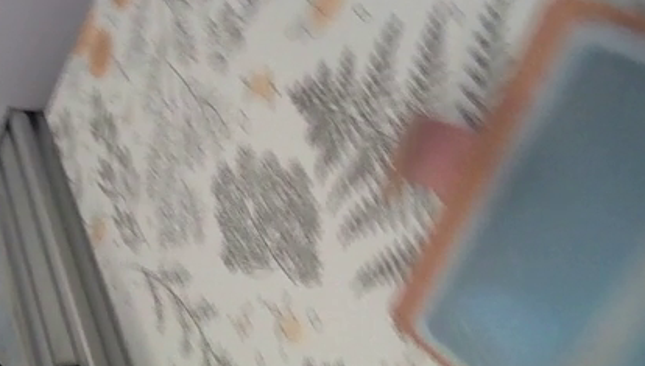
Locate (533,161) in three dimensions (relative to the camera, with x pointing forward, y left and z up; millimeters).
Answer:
(183, -53, 5)

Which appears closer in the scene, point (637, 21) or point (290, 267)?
point (637, 21)

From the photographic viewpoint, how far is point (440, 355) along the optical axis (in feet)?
0.645

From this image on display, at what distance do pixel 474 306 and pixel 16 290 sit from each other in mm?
358

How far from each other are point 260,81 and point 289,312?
94 mm

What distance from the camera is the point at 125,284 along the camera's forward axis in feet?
1.126

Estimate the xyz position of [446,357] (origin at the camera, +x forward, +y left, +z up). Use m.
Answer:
(0.190, -0.034, -0.049)

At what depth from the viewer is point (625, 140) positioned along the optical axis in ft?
0.549

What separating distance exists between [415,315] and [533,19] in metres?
0.089

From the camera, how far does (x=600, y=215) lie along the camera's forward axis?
16.7 cm

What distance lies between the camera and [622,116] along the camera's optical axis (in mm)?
170

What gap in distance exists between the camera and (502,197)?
18.7cm

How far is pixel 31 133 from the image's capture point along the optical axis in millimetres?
468

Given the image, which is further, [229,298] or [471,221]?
[229,298]

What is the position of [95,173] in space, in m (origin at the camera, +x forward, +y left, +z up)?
(0.376, 0.132, 0.006)

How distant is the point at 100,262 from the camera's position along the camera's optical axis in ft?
1.196

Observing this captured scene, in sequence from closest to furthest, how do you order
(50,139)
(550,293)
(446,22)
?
(550,293)
(446,22)
(50,139)

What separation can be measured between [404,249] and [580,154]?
0.064m

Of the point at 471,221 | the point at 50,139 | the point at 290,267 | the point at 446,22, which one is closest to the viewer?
the point at 471,221

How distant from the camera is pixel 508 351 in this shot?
0.586 ft

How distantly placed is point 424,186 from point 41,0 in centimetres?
33.0

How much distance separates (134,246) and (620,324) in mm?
242
